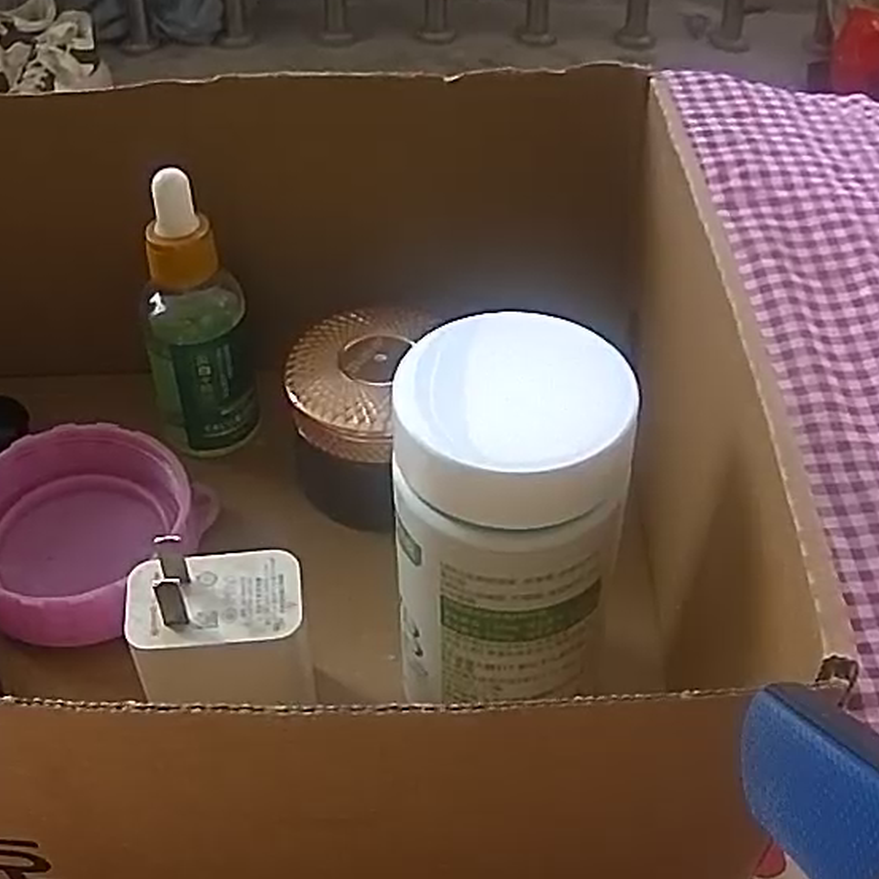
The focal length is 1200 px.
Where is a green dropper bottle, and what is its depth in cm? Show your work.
Location: (196, 321)
Endpoints: (146, 316), (246, 305)
Apparent size = √((246 - 146)² + (316 - 305)²) = 101 px
True size ≈ 2.9 cm
Distance from the camera = focal length · true size / apparent size = 1200 · 2.9 / 101 = 34.5 cm
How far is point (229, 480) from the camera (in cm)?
36.4
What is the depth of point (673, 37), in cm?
160.2
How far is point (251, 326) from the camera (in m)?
0.386
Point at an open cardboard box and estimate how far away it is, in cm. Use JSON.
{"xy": [379, 808], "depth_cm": 20.1}
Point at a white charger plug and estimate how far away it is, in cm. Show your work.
Location: (220, 625)
Endpoints: (124, 624), (305, 628)
Apparent size = √((305 - 124)² + (628 - 624)²) = 181 px
True size ≈ 4.3 cm
Distance from the camera = focal length · true size / apparent size = 1200 · 4.3 / 181 = 28.5 cm
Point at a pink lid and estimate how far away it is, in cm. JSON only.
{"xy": [69, 530], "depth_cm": 34.3}
